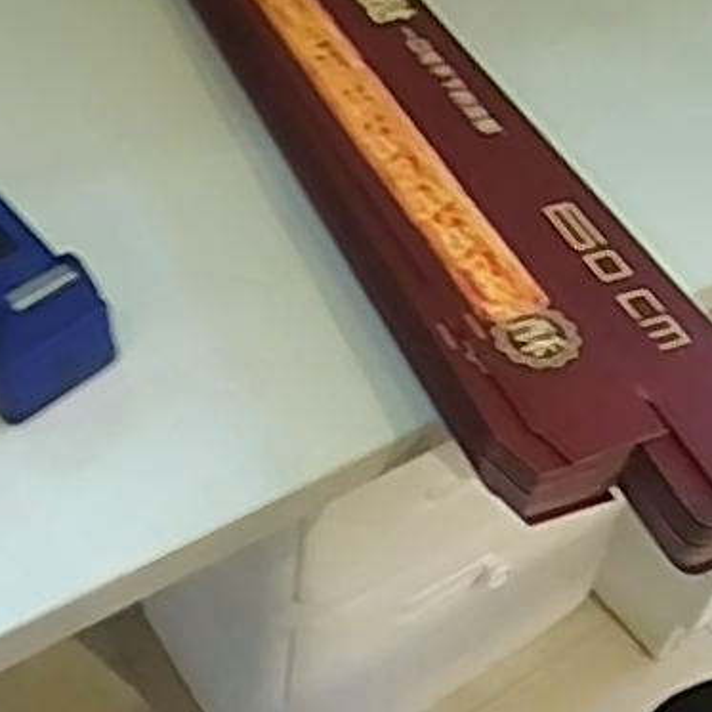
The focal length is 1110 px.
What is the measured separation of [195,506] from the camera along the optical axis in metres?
0.512

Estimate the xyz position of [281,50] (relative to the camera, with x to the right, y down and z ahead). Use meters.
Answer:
(-0.044, -0.183, 0.664)

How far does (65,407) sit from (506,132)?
282mm

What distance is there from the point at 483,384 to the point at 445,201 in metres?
0.122

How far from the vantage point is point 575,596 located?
134.8 centimetres

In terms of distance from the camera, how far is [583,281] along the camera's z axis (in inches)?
21.21

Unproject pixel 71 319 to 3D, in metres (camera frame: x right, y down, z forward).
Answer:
(-0.127, -0.016, 0.501)

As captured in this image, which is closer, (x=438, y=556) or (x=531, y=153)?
(x=531, y=153)

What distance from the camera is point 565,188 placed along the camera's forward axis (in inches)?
23.34

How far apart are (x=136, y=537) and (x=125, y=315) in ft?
0.376

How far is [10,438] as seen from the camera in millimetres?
521

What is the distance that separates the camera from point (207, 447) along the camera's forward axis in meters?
0.521

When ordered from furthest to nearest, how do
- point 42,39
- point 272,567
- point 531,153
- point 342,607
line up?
point 342,607
point 272,567
point 42,39
point 531,153

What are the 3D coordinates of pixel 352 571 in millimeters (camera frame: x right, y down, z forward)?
(-3, 188, 974)

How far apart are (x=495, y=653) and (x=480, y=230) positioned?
2.783ft

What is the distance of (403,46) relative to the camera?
2.200 feet

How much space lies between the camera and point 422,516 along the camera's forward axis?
3.209ft

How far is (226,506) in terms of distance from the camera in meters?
0.512

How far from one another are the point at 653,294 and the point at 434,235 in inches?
4.40

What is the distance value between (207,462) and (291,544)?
0.328m

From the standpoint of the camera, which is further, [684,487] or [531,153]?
[531,153]

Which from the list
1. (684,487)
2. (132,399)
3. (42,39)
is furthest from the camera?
(42,39)
